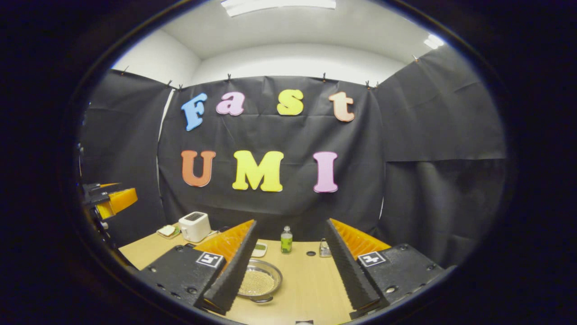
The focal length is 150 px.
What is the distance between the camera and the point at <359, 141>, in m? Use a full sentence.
In camera coordinates, the point at <359, 141> has a depth of 0.973m.
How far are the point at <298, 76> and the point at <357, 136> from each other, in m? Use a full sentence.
As the crow flies, the point at <298, 76> to the point at <357, 136> is 0.768m.
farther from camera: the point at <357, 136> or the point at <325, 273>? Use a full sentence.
Of the point at <357, 136> and the point at <325, 273>, the more distant from the viewpoint is the point at <357, 136>.
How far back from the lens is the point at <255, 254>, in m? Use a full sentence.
From the viewpoint of this photo, the point at <255, 254> is 0.628m away.
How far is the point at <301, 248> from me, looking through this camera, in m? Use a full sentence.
The point at <301, 248> sits 0.728m from the camera.
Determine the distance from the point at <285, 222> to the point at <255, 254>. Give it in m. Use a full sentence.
A straight line from the point at <285, 222> to the point at <255, 254> would be 0.354m long.
